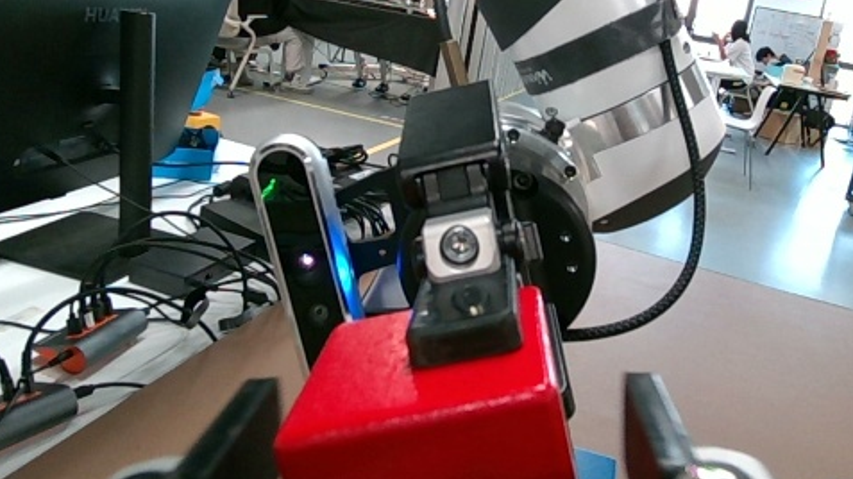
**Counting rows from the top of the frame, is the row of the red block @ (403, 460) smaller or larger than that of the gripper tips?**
larger

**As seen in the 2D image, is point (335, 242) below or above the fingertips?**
above

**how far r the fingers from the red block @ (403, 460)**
about 2.0 cm

